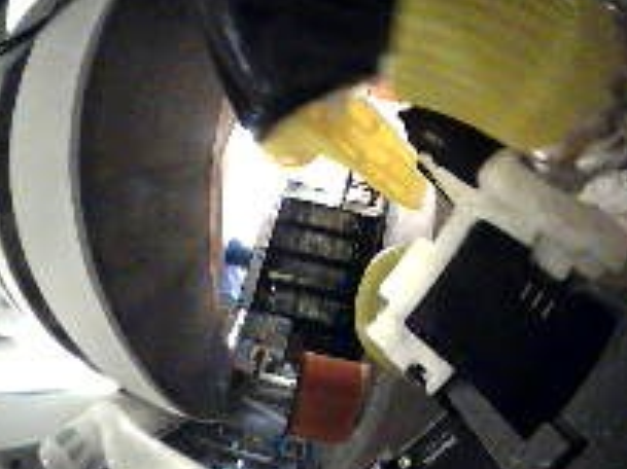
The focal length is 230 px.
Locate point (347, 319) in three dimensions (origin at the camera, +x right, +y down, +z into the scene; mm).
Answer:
(548, 1359, 3573)

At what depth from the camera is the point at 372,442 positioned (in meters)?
1.791

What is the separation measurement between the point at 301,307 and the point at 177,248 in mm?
2077

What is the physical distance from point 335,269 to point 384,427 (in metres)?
2.424

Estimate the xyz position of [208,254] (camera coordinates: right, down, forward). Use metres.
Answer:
(-1.374, 0.226, 2.931)

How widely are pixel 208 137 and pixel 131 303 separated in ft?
5.898

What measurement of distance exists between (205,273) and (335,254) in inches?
78.45

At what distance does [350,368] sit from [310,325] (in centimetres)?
110.2

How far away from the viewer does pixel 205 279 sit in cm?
294.7

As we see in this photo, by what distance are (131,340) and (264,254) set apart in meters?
2.063

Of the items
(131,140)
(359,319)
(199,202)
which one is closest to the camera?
(359,319)

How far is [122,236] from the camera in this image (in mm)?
1575

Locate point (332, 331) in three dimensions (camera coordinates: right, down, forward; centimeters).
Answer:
(29.1, 154.2, 350.3)

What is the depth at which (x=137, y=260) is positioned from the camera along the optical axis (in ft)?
5.849

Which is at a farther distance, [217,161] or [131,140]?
[217,161]

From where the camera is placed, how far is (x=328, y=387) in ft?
7.730

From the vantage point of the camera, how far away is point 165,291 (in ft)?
7.266

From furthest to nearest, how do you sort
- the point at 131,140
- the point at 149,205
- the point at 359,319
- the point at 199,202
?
the point at 199,202 > the point at 149,205 > the point at 131,140 > the point at 359,319

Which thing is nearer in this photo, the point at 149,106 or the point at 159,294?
the point at 149,106

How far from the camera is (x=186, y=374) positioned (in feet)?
8.833

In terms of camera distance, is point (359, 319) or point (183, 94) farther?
point (183, 94)

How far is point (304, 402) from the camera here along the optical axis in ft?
7.539

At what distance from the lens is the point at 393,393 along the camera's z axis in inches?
71.28
